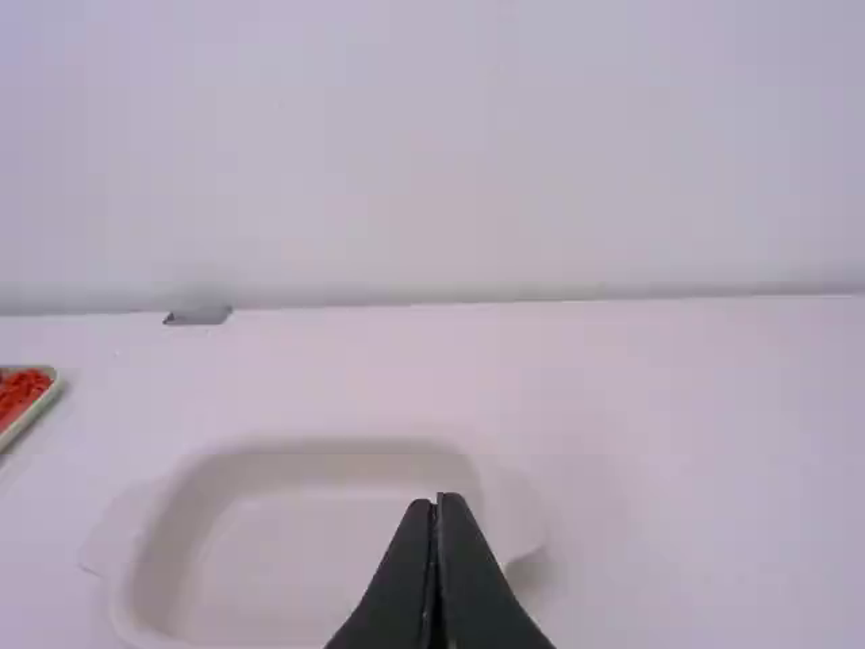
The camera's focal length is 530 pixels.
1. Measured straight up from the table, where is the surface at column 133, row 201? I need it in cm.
11.6
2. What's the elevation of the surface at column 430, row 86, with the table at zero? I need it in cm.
21.5
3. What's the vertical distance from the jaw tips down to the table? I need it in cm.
19.0
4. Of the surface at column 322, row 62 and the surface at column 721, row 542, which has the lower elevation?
surface at column 721, row 542
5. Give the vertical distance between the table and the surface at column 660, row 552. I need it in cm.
0.0
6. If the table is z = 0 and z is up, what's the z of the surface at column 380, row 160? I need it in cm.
14.9
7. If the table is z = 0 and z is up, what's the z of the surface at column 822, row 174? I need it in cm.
12.6
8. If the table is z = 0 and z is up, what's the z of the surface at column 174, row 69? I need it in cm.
23.6
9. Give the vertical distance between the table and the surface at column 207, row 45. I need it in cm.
25.5
